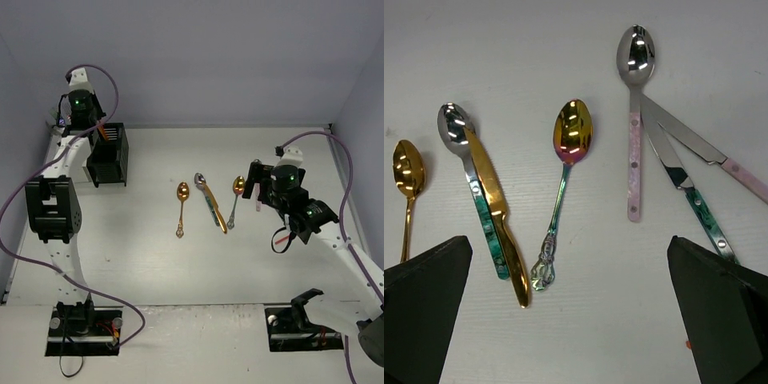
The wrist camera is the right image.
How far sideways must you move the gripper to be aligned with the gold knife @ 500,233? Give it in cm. 7.2 centimeters left.
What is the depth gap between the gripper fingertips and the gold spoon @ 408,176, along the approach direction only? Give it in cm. 18.2 centimeters.
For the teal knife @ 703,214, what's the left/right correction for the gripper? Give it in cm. 13.2 centimeters right.
